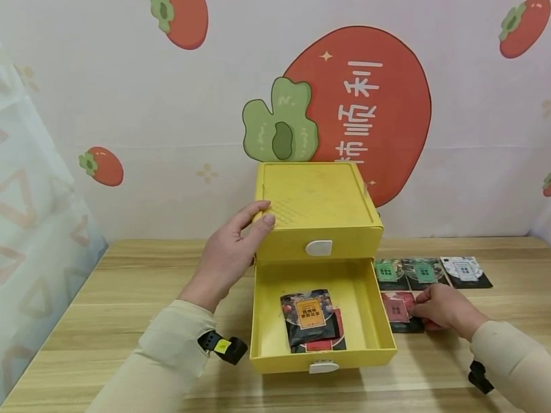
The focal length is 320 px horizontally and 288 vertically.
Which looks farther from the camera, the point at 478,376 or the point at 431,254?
the point at 431,254

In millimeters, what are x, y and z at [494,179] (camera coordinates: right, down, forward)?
(455, -62, 624)

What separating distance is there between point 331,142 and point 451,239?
1.343 feet

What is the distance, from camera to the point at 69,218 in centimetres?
67.8

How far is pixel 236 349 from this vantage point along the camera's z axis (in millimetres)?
391

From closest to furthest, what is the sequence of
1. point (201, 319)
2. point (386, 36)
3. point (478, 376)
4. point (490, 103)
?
point (201, 319) → point (478, 376) → point (386, 36) → point (490, 103)

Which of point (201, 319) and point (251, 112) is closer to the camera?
point (201, 319)

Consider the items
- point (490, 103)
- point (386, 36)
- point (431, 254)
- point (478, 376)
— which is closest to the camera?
point (478, 376)

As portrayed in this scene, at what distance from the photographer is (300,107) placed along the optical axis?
0.54 metres

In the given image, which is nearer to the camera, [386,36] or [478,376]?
[478,376]

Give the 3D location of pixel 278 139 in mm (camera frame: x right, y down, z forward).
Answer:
(7, -135, 579)

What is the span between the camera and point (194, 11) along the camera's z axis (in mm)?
448

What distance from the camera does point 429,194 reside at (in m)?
0.65

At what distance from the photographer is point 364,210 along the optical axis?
1.551 ft

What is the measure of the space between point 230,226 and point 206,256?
0.177 ft

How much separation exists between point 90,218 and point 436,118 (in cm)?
73.8

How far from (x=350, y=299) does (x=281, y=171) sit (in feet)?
0.88

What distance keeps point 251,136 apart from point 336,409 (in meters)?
0.49

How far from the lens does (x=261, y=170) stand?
1.906 ft

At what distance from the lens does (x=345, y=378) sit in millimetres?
474

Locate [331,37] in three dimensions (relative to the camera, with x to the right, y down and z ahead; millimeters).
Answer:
(83, -281, 473)

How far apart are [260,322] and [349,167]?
32.8 cm

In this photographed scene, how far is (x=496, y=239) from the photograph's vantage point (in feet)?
2.38
